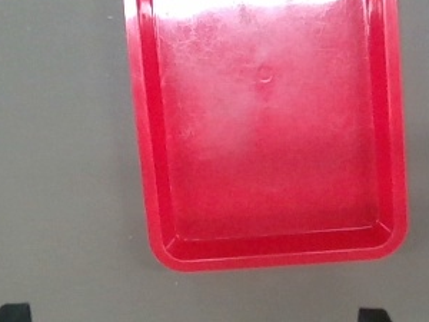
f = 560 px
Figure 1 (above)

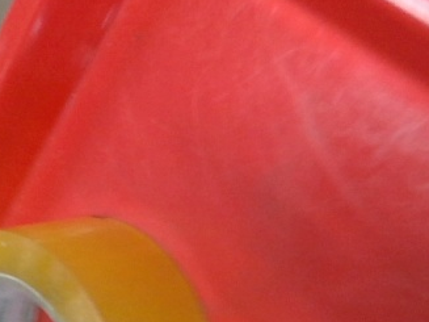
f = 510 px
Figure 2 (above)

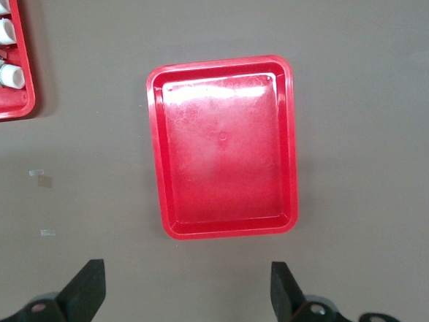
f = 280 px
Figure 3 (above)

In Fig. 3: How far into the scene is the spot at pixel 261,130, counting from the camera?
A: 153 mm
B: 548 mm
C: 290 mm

B

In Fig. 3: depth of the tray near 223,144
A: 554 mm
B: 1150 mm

A

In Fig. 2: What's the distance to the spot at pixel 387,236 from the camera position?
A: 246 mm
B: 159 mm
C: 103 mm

B

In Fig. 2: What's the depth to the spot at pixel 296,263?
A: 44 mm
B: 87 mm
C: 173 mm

C

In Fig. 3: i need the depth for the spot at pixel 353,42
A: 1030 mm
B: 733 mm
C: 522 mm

C

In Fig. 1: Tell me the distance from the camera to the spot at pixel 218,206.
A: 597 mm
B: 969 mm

A

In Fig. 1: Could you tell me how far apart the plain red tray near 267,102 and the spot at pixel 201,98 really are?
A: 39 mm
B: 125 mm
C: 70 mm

C

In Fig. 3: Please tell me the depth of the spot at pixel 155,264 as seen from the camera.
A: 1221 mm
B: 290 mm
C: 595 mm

C

